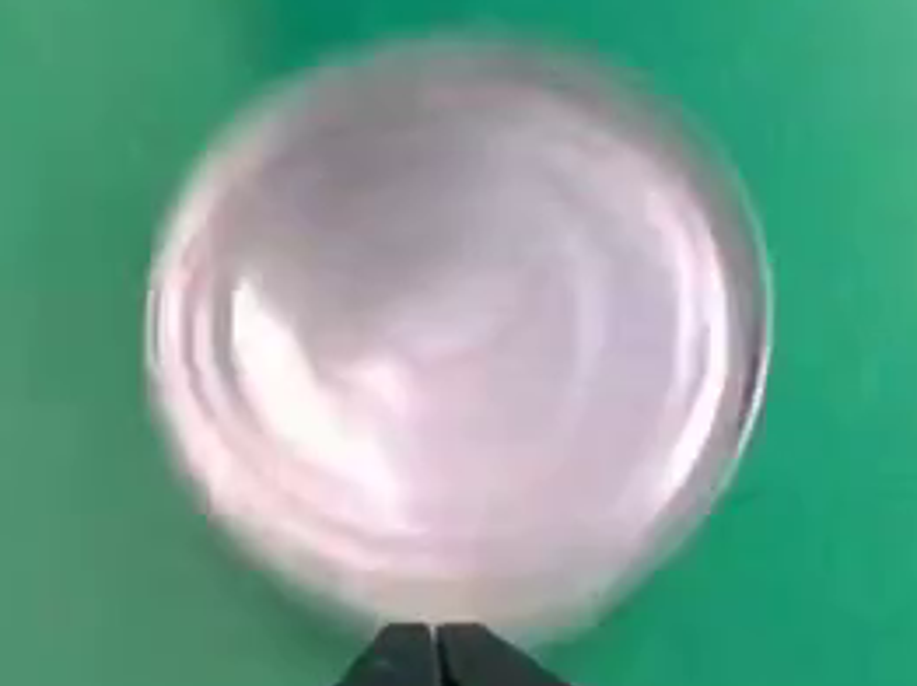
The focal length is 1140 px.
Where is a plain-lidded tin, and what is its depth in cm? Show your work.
Location: (463, 281)
Edges: (148, 301), (764, 367)
Apparent size = √((764 - 148)² + (367 - 301)²) = 620 px
Actual size ≈ 10.6 cm
Depth = focal length × actual size / apparent size = 1140 × 10.6 / 620 = 19.5 cm
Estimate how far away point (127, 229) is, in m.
0.206
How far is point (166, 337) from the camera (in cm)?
19.8
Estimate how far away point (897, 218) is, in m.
0.197
